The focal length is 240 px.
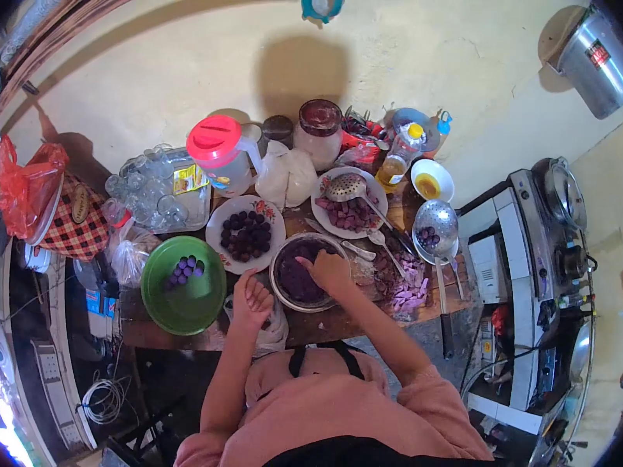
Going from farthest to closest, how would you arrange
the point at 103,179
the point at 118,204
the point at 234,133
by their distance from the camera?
the point at 103,179, the point at 118,204, the point at 234,133

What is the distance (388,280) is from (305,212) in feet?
0.937

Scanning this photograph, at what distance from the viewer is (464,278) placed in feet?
2.084

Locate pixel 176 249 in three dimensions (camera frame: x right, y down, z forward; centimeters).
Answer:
(-36.5, 4.2, 57.2)

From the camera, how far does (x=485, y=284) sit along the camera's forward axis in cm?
132.4

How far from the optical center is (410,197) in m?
0.690

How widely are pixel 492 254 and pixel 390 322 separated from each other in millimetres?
1361

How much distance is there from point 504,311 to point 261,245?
1.645 metres

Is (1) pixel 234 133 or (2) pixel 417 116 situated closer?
(1) pixel 234 133

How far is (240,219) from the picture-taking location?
629 mm

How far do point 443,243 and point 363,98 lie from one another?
18.25 inches

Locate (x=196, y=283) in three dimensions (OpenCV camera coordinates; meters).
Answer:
(-0.309, 0.135, 0.584)

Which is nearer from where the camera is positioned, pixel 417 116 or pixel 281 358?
pixel 281 358

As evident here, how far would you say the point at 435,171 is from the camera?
0.669 m

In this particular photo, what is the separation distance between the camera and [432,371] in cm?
30.9

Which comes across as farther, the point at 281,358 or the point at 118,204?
the point at 118,204

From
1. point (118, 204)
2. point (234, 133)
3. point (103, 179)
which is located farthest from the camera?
point (103, 179)

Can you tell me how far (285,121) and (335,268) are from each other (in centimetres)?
41.3

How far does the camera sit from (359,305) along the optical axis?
40.9 centimetres

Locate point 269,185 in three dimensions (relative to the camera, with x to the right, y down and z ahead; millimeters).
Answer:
(-105, -121, 589)

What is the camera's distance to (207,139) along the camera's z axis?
44.9 centimetres

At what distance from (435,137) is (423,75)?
19.4cm

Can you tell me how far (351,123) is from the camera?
2.026 feet
